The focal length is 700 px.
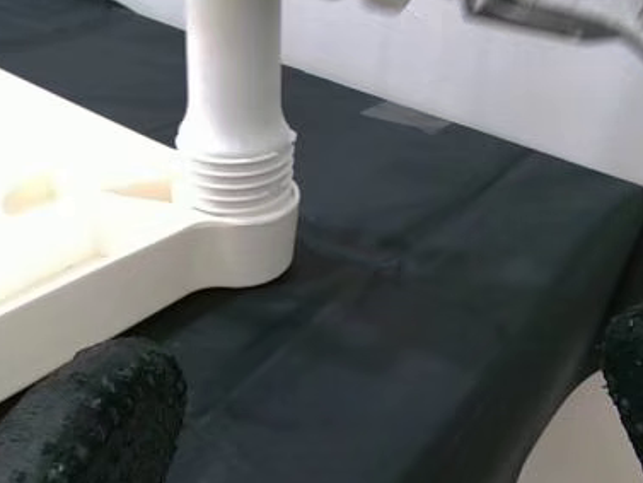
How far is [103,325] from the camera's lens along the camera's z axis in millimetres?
271

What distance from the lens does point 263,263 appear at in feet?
1.02

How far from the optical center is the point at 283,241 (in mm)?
316

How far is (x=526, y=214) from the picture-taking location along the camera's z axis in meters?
0.40

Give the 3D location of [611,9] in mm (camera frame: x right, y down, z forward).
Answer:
(81, -65, 192)

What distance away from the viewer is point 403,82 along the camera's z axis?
52.8 cm

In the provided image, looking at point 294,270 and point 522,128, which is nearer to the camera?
point 294,270

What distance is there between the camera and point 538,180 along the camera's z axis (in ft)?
1.44

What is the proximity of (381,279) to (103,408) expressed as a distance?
26.4 cm

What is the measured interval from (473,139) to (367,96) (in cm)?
10.0

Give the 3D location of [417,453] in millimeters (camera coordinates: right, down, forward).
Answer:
(35, 78, 244)

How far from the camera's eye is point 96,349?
0.288 feet

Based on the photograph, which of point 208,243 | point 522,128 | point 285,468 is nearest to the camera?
point 285,468

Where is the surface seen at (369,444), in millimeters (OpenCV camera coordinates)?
(18, 73, 240)

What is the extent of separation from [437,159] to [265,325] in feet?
0.70

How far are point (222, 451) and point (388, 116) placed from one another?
336 millimetres

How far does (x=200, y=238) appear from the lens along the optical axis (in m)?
0.30

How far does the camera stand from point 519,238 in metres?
0.38

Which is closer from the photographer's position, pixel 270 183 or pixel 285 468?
pixel 285 468

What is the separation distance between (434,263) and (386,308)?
49 mm

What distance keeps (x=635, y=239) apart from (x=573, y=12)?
260 millimetres

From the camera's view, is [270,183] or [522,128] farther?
[522,128]

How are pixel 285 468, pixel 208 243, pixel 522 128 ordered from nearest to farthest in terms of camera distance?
pixel 285 468
pixel 208 243
pixel 522 128
